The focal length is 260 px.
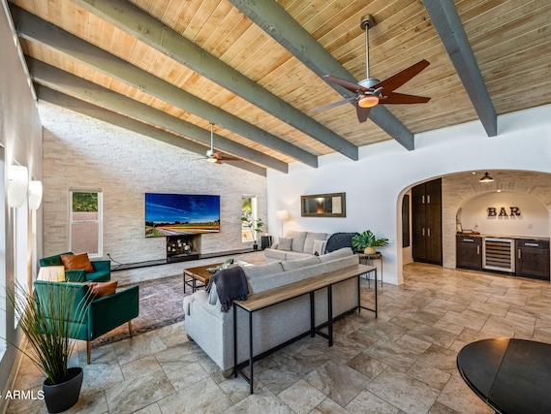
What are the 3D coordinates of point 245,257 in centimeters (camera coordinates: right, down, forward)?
(-87, 148, 772)

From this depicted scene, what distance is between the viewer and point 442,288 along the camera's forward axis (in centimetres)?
505

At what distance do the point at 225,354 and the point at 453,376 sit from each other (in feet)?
7.16

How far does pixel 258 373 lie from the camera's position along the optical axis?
2.56 metres

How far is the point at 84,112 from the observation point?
5.49 m

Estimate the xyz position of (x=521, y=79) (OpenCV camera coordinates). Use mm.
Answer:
(3115, -1606, 3200)

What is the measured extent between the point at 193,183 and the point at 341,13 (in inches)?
220

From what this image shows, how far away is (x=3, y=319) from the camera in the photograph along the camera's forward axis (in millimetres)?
2421

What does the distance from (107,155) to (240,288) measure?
5220 millimetres

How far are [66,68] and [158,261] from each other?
4167mm

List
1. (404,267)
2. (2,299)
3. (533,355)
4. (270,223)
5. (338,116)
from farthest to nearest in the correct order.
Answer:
(270,223) → (404,267) → (338,116) → (2,299) → (533,355)

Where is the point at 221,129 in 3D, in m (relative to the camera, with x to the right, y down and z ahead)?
(-1.20, -1.73, 5.88)

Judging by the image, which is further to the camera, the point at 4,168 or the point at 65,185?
the point at 65,185

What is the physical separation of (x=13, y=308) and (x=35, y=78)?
358 cm

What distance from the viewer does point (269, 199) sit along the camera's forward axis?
8.80 m

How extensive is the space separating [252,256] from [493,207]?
6.60m

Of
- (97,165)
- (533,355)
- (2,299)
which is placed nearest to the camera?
(533,355)

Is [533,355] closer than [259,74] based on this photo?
Yes

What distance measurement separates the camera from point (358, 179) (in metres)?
6.16

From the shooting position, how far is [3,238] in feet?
7.93

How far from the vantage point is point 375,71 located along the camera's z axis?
3.29 meters

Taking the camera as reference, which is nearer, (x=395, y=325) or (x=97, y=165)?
(x=395, y=325)

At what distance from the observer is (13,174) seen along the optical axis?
261 centimetres
